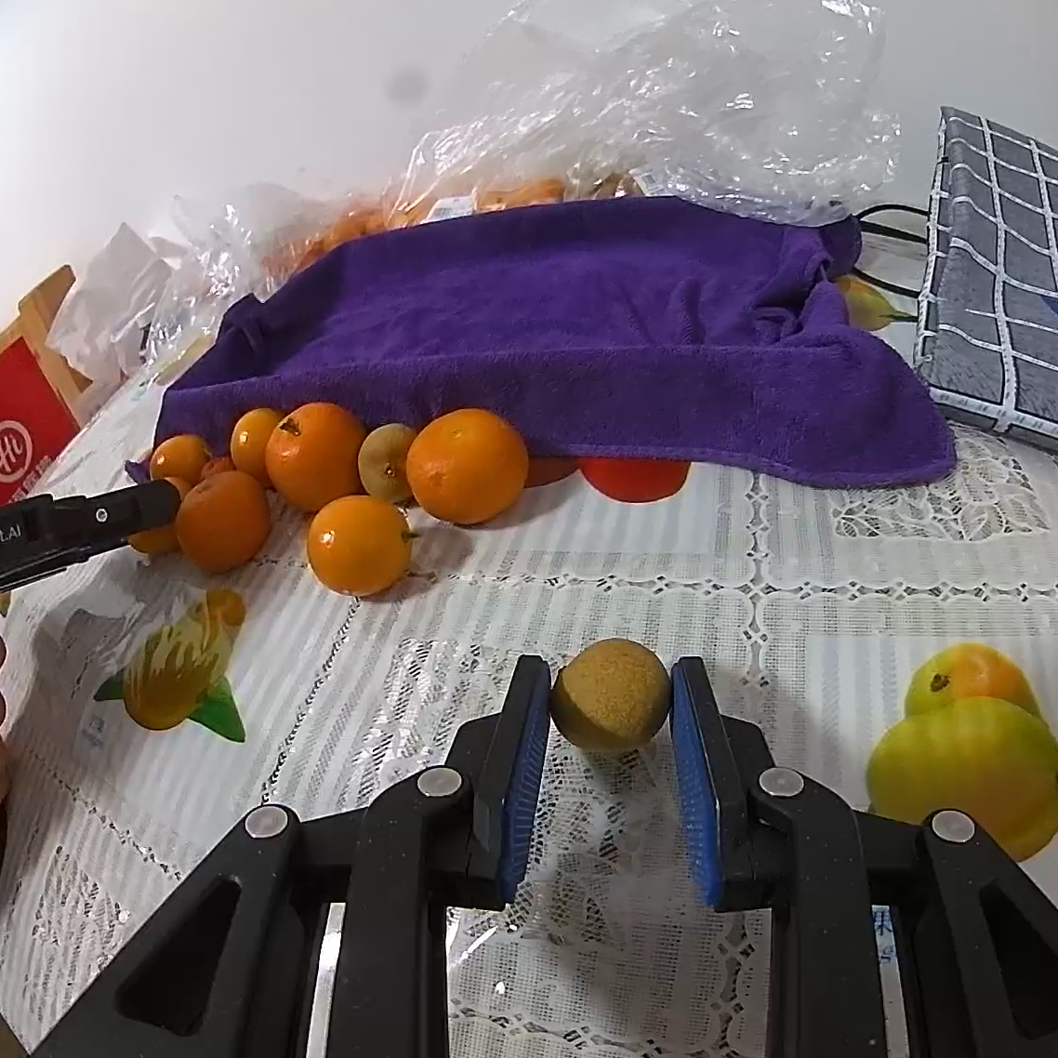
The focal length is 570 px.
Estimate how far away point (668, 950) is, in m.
0.09
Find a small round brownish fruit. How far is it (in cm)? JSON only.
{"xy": [611, 709], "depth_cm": 11.1}
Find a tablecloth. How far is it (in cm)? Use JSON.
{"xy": [879, 547], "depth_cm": 15.8}
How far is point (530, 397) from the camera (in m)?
0.19
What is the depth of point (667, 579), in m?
0.16
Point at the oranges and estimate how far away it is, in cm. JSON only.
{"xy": [465, 465], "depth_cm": 17.2}
